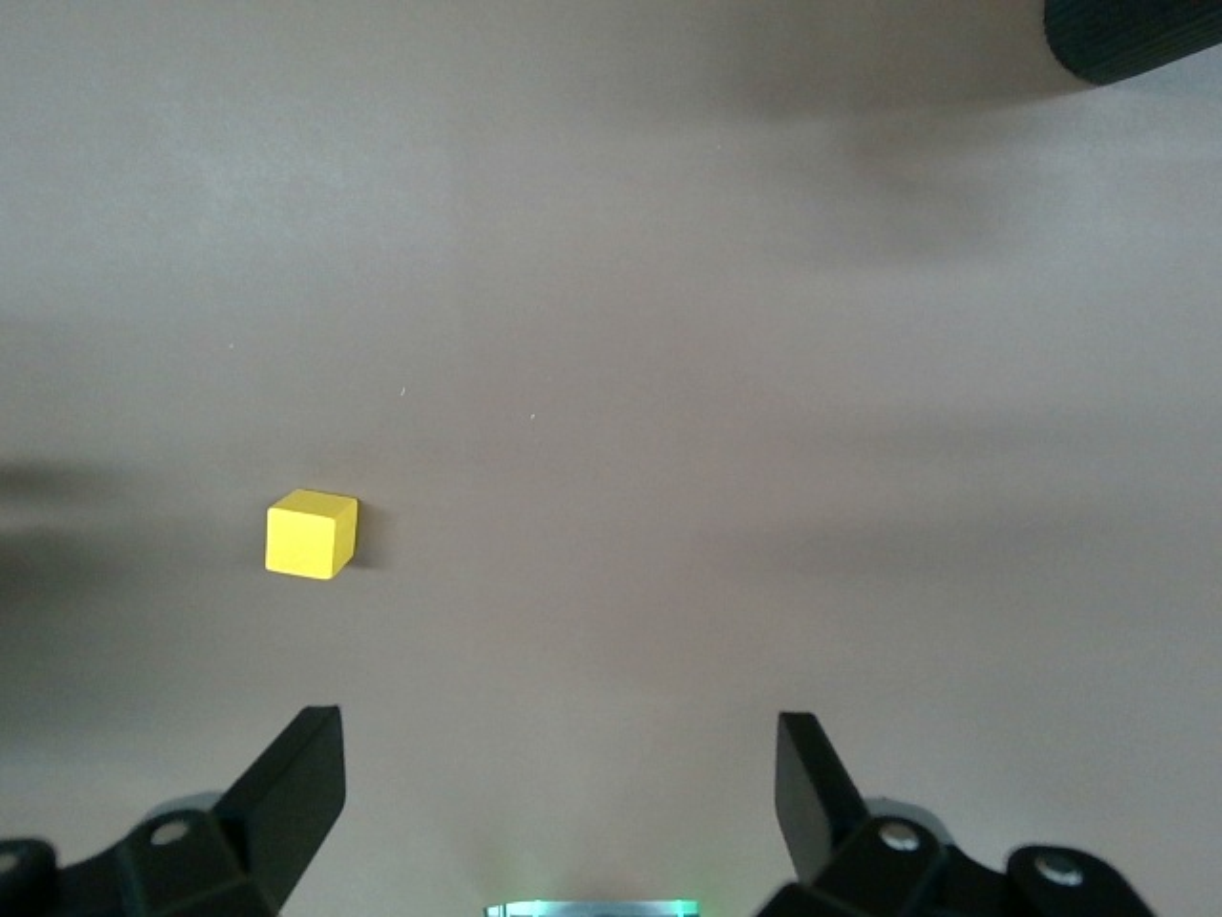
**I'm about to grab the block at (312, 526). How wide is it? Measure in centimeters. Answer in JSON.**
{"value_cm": 6.1}

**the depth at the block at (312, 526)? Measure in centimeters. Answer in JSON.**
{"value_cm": 52.9}

